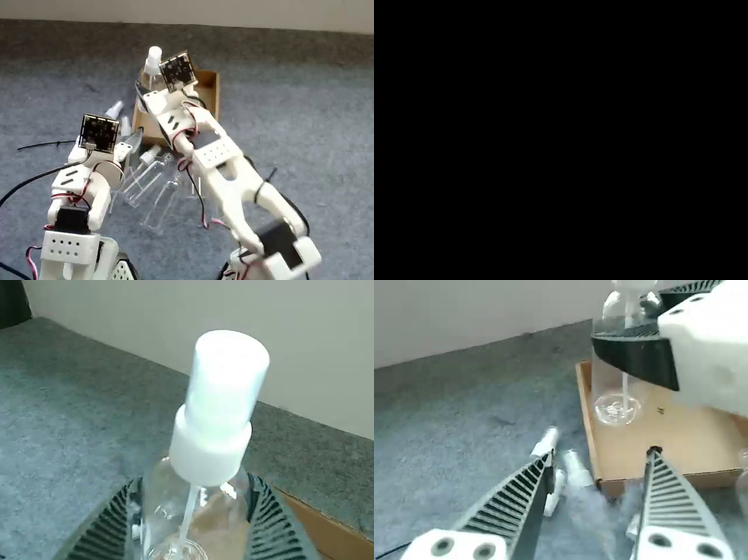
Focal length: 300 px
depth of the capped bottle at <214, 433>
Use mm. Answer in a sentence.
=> It's 82mm away.
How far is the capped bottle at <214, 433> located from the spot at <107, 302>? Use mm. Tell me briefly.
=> Close to 456mm.
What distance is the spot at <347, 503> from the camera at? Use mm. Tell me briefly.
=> Somewhere near 280mm.
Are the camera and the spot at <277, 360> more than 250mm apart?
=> Yep
